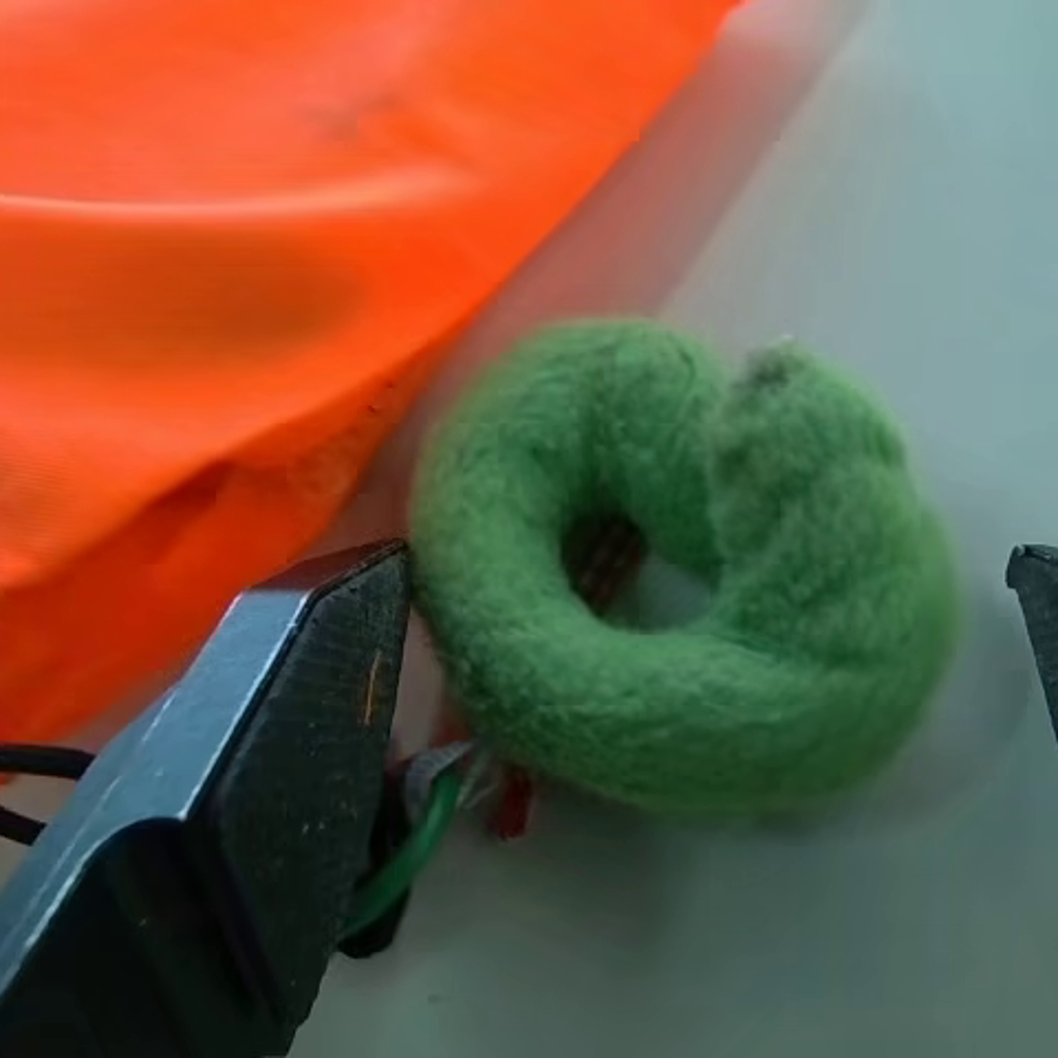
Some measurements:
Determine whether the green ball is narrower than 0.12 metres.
yes
